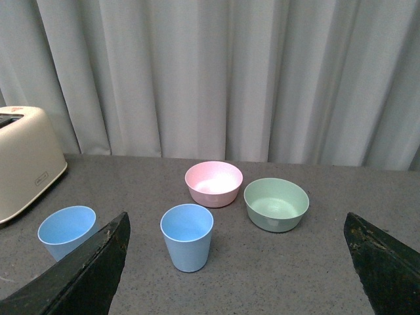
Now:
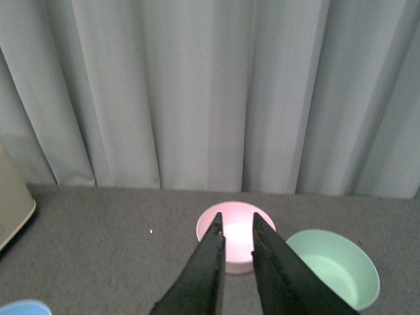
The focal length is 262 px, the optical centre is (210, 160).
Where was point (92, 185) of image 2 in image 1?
[108, 154]
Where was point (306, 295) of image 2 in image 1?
on the gripper
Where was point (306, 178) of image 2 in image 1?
[276, 150]
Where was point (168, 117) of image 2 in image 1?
[167, 99]
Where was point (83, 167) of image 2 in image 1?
[102, 139]
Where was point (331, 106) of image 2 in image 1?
[291, 92]
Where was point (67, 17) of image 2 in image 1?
[96, 25]
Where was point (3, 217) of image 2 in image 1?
[47, 167]
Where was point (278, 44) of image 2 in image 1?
[247, 44]
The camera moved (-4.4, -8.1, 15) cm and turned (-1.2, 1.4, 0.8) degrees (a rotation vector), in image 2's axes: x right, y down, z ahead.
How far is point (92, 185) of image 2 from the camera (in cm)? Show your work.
Match in image 1: (108, 154)
Lens distortion: small
With the camera's turn undone = (108, 154) rotated by (1.2, -1.4, -0.8) degrees = (100, 150)
Parallax in y = 150 − 185 = -35 px
Pixels from centre = 150 − 160 = -10 px
Depth = (focal length × move down − pixels from centre × move ahead) ÷ parallax = (262 × (-8.1) − (-10) × 15) ÷ (-35) = (-2122.2 − (-150)) ÷ (-35) = -1972.2 ÷ (-35) = 56.3 cm
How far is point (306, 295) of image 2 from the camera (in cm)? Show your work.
Match in image 1: it moves with the camera, so can't triangulate
Depth ≈ 6.2 cm
